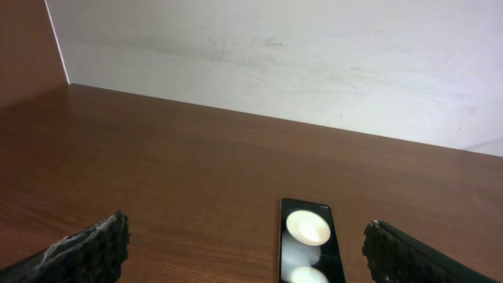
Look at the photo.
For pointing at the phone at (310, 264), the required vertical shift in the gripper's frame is down.
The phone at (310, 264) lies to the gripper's right.
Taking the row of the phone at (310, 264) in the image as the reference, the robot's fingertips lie above it.
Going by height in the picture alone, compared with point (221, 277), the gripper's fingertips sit higher.
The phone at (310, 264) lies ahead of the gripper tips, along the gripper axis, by 119 mm.
